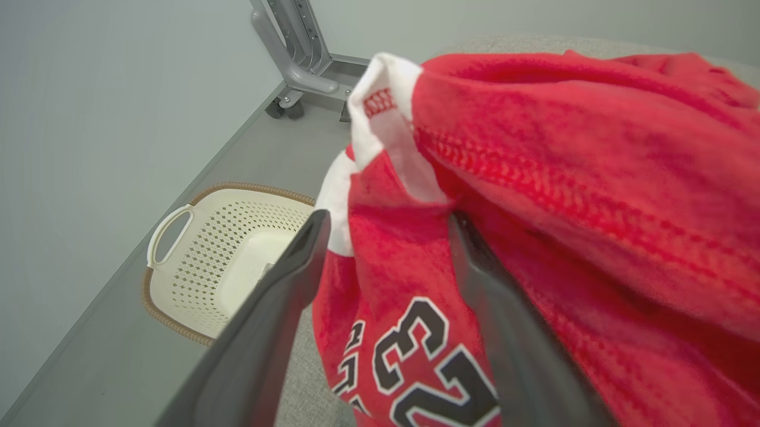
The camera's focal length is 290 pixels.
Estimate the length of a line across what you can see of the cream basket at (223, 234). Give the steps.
True size ≈ 25.2 cm
Opposite edges: (158, 319), (261, 186)
Size in pixels = √((261 - 158)² + (319 - 186)²) = 168 px
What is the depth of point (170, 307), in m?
0.463
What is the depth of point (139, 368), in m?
0.524
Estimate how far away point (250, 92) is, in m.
0.681
